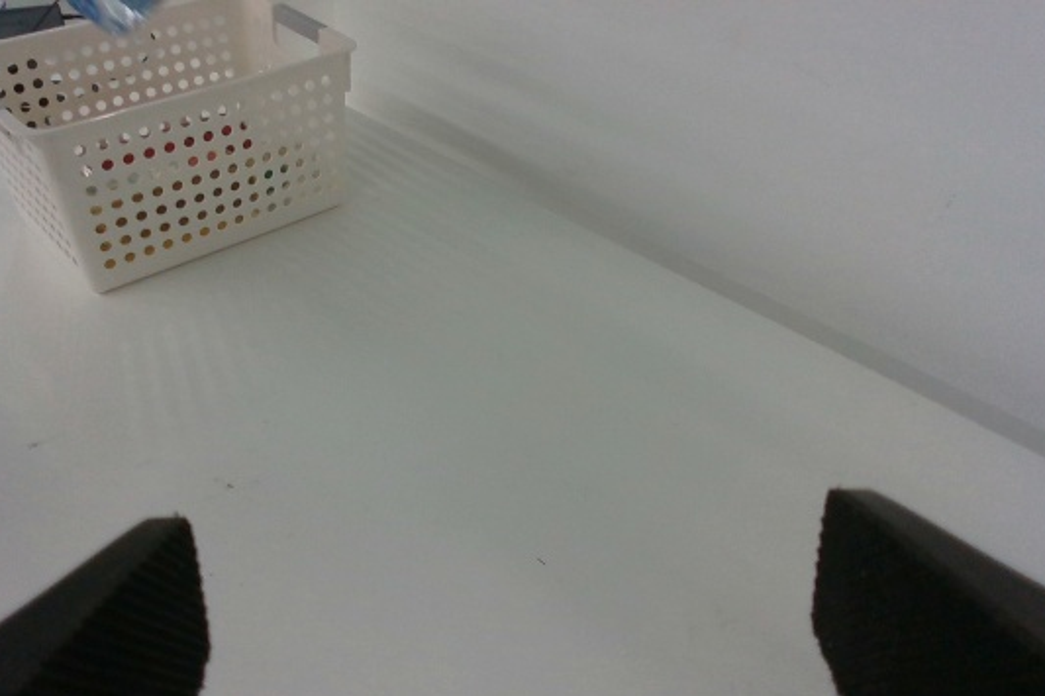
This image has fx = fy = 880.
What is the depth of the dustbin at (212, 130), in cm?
67.0
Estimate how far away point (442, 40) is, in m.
0.875
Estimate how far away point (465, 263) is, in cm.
70.0
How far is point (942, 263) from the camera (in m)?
0.627
